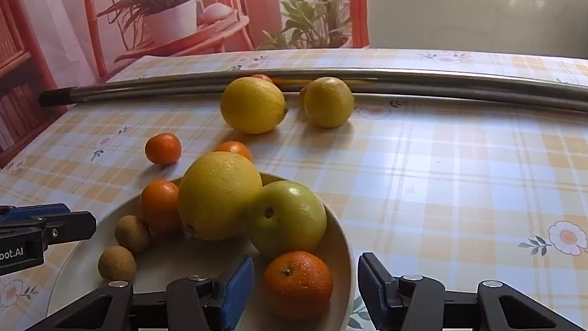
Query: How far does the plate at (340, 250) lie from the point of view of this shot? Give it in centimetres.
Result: roughly 19.6 centimetres
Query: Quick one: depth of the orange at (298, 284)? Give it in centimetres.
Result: roughly 17.5 centimetres
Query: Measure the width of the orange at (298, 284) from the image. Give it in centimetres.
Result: roughly 3.6 centimetres
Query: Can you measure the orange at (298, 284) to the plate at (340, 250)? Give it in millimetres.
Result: roughly 33 millimetres
